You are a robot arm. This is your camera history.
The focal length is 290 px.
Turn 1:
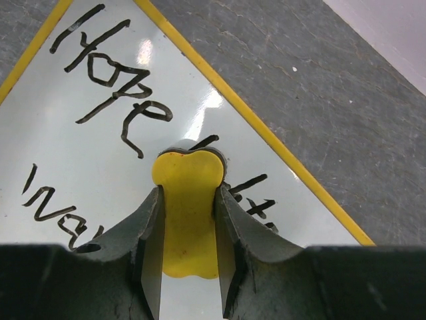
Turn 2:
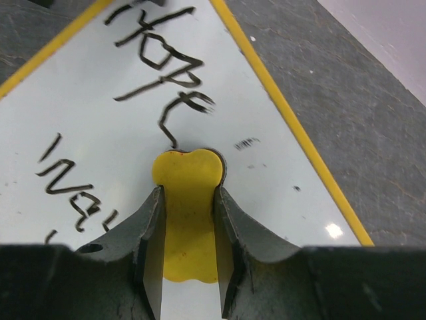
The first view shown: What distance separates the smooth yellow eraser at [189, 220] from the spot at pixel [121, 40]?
Looks like 9.8 cm.
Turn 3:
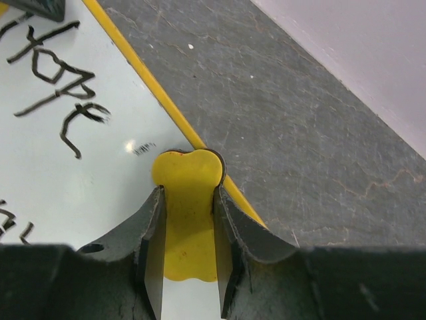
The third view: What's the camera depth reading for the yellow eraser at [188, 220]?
14.2 cm or so.
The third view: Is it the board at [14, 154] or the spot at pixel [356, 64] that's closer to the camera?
That would be the board at [14, 154].
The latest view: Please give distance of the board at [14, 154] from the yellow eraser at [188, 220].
Straight line: 10.8 cm.
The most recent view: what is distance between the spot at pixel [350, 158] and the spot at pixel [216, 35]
Approximately 28.7 cm.
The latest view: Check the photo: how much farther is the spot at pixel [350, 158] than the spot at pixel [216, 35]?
Close to 8.4 cm.
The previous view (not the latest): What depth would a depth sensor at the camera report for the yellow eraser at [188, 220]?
Depth: 14.2 cm.
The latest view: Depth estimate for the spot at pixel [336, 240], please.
The spot at pixel [336, 240] sits about 42.4 cm away.
